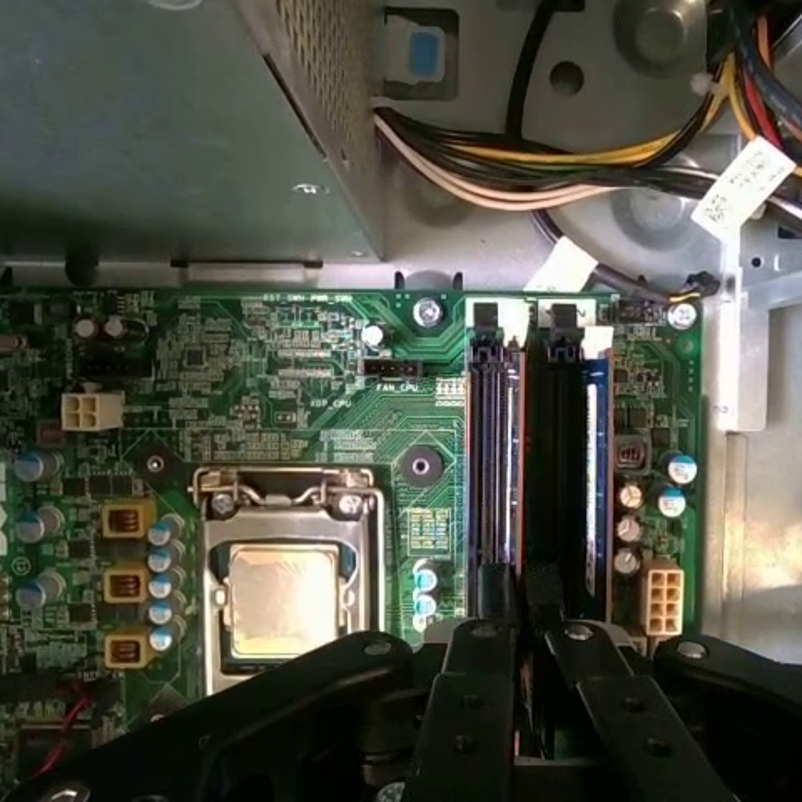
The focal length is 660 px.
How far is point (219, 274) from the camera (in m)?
0.19
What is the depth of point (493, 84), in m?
0.19
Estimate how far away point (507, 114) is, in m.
0.19
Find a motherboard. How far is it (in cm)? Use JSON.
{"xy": [196, 485], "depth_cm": 18.2}
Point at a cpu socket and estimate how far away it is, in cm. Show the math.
Location: (293, 535)
Endpoints: (203, 580), (384, 568)
Span in pixels = √((384 - 203)² + (580 - 568)²) = 181 px
True span ≈ 5.0 cm
Distance from the camera = focal length · true span / span in pixels = 660 · 5.0 / 181 = 18.2 cm
